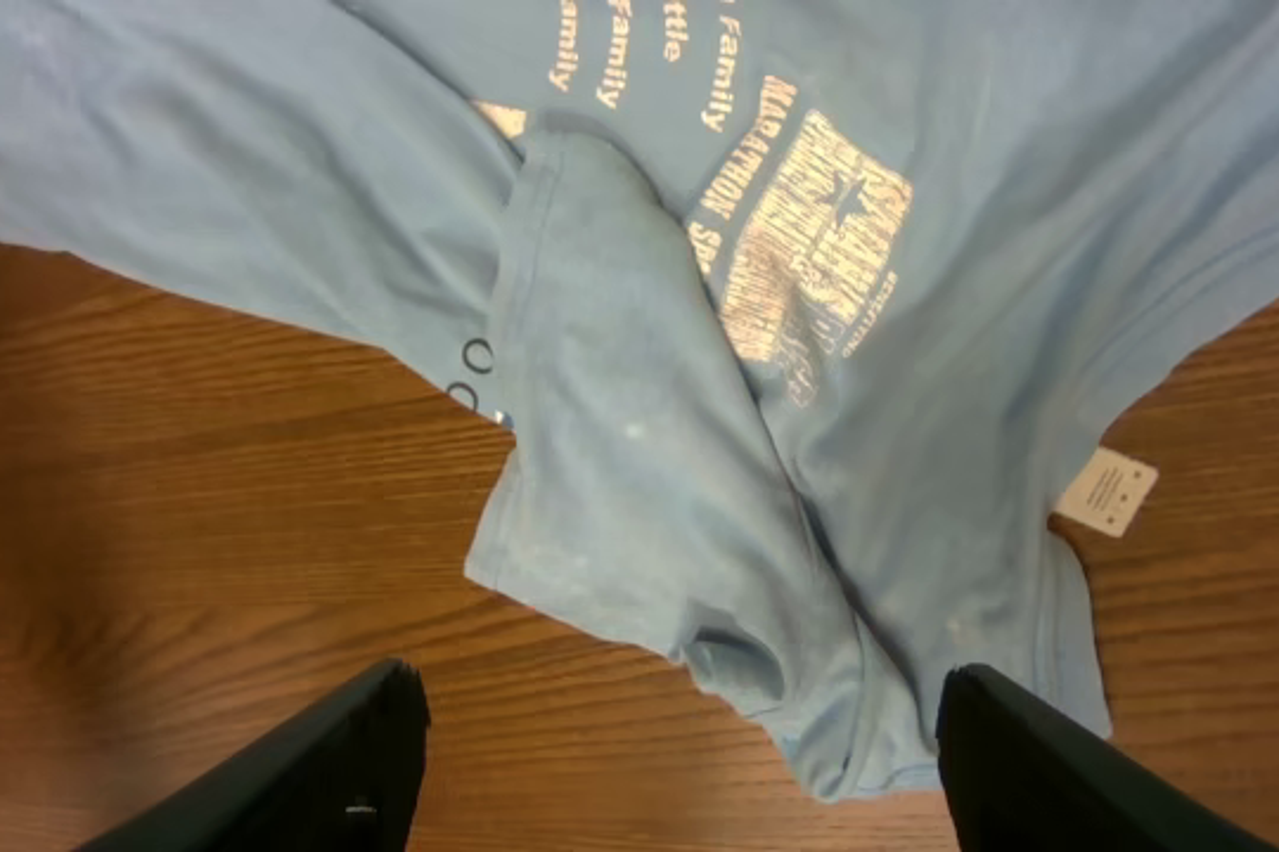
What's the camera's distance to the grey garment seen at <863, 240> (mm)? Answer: About 264 mm.
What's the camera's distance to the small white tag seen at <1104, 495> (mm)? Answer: About 257 mm.
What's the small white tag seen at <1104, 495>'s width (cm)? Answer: The small white tag seen at <1104, 495>: about 2 cm.
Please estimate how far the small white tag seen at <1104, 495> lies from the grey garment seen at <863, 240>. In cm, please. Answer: Roughly 12 cm.
